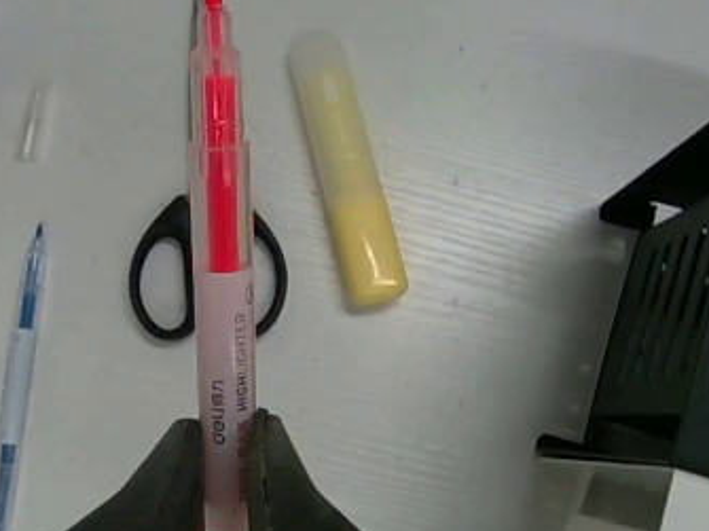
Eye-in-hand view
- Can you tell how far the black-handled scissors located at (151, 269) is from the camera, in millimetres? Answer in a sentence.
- Relative to the camera, the black-handled scissors located at (151, 269) sits at a depth of 348 mm.
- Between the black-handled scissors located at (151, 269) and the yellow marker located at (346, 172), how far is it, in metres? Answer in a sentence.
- The yellow marker located at (346, 172) and the black-handled scissors located at (151, 269) sit about 0.091 m from each other.
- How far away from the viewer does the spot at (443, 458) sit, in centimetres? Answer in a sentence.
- In this image, the depth of the spot at (443, 458) is roughly 34.2 cm.
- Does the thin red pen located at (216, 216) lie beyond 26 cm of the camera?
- No.
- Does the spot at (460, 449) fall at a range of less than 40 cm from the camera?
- Yes.
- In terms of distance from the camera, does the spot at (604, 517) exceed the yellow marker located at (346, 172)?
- No.
